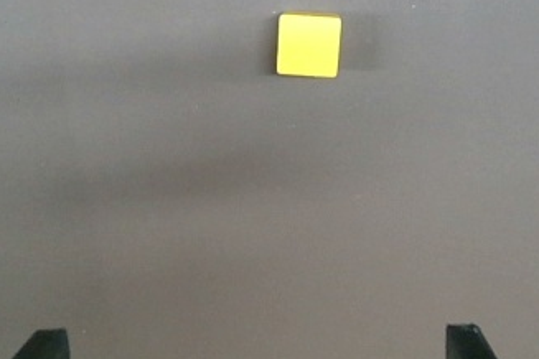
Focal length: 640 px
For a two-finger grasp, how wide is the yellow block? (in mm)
50mm.
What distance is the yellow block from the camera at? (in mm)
526mm.
